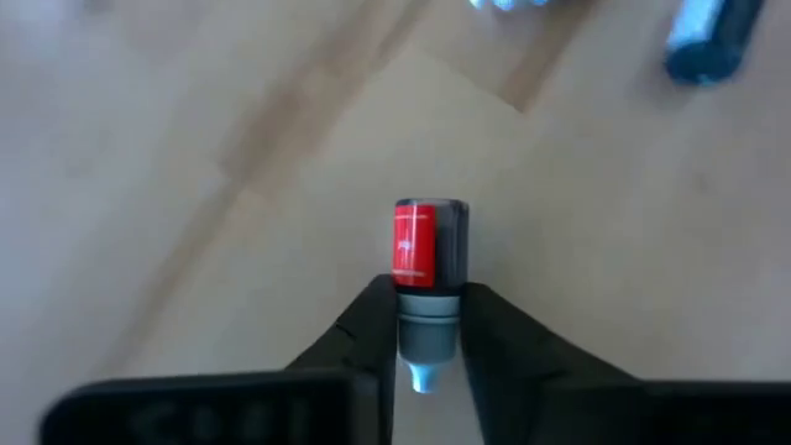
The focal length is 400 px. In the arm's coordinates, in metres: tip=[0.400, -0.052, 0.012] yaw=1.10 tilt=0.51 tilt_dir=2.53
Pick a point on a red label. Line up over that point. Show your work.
Red label: at (430, 245)
Where the gripper would land: (435, 298)
Offset right in the picture ≈ -0.004 m
Offset up in the picture ≈ 0.012 m
Picture right, in the arm's axes = (cos(yaw), sin(yaw)) = (cos(1.10), sin(1.10)) = (0.454, 0.891)
Picture up, in the arm's axes = (-sin(yaw), cos(yaw)) = (-0.891, 0.454)
Move = offset right × picture right + offset up × picture up = -0.004 × (0.454, 0.891) + 0.012 × (-0.891, 0.454) = (-0.013, 0.002) m
New position = tip + move = (0.400, -0.052) + (-0.013, 0.002) = (0.387, -0.050) m
Length of the move = √((-0.013)² + 0.002²) = 0.013 m
Already lined up (within 0.02 m)? 0.013 < 0.02, so yes
